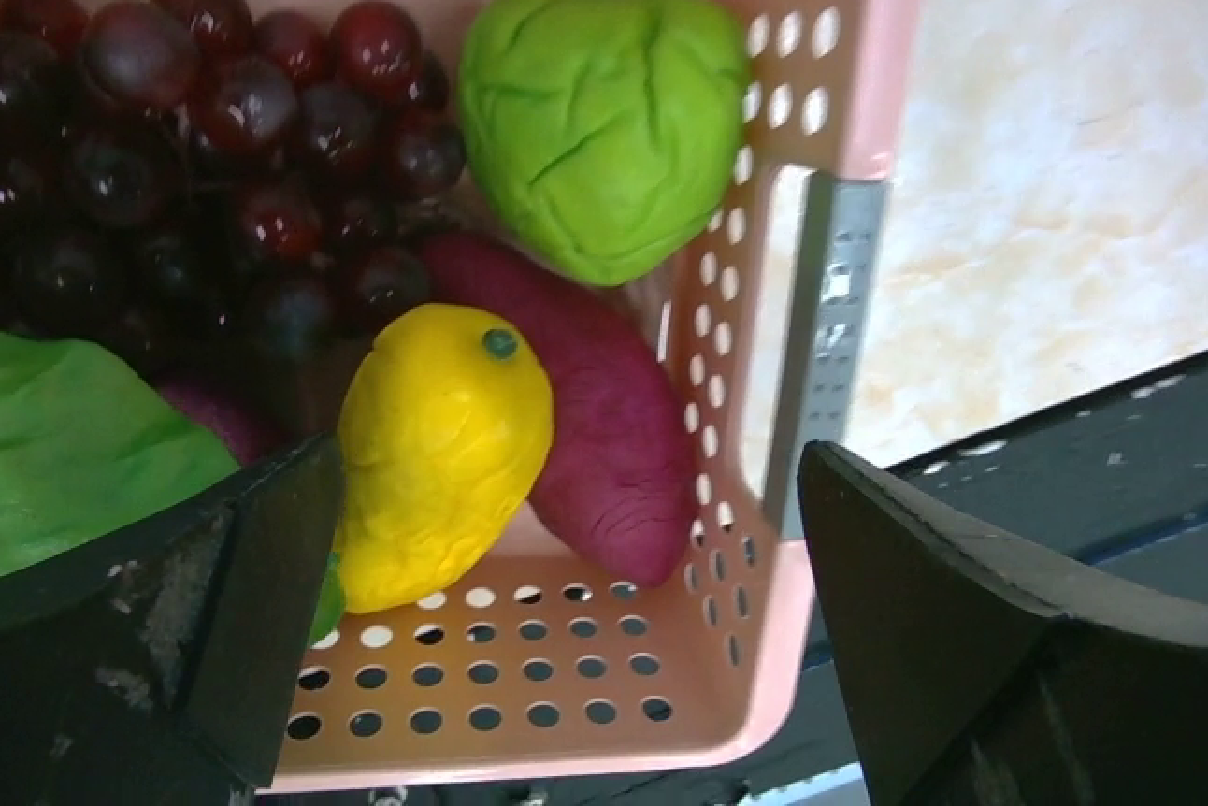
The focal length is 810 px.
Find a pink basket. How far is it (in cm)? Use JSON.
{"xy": [552, 674], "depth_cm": 21.8}
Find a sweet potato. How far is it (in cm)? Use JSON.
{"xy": [612, 505], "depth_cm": 21.0}
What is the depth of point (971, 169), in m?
0.243
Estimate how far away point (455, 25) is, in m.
0.211
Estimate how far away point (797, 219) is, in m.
0.183
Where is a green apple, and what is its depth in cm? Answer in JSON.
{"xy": [601, 81], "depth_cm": 16.0}
